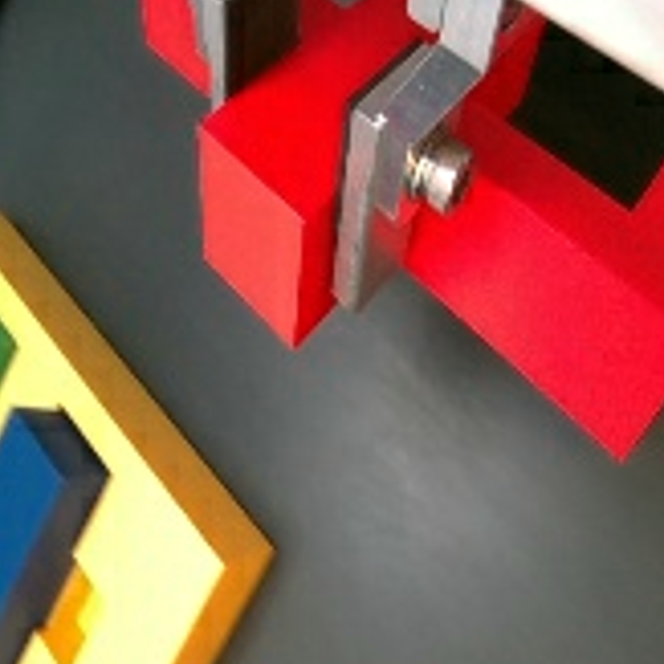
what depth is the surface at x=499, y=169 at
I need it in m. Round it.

0.14m

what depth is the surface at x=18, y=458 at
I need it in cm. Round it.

25cm

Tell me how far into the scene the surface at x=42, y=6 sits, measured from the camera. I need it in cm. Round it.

38cm

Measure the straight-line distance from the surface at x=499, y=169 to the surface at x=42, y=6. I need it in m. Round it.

0.35m

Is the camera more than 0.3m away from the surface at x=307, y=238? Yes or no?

no

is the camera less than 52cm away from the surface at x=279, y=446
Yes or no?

yes

